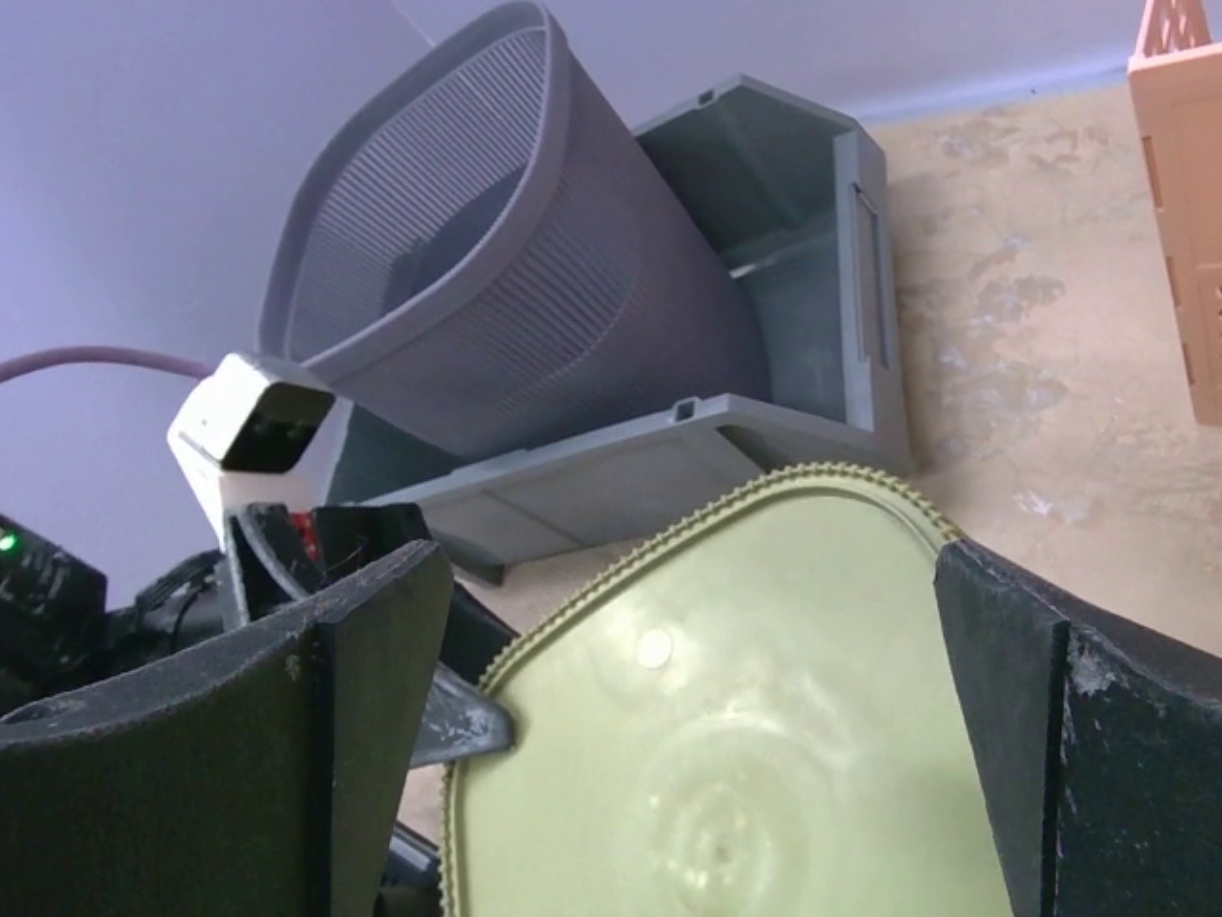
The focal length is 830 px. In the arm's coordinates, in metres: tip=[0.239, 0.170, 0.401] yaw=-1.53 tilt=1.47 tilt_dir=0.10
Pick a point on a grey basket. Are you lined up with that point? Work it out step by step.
Grey basket: at (506, 300)
Going straight down, the gripper lands at: (882, 685)
Error right in the picture ≈ -0.188 m
Error up in the picture ≈ 0.247 m
Picture right, in the arm's axes = (cos(yaw), sin(yaw)) = (cos(-1.53), sin(-1.53)) = (0.041, -0.999)
Picture up, in the arm's axes = (-sin(yaw), cos(yaw)) = (0.999, 0.041)
Move = error right × picture right + error up × picture up = -0.188 × (0.041, -0.999) + 0.247 × (0.999, 0.041) = (0.239, 0.198) m
Goal = tip + move = (0.239, 0.170) + (0.239, 0.198) = (0.478, 0.368) m
Distance to move = √(0.239² + 0.198²) = 0.310 m
Lined up (within 0.02 m)? 0.310 ≥ 0.02, so no
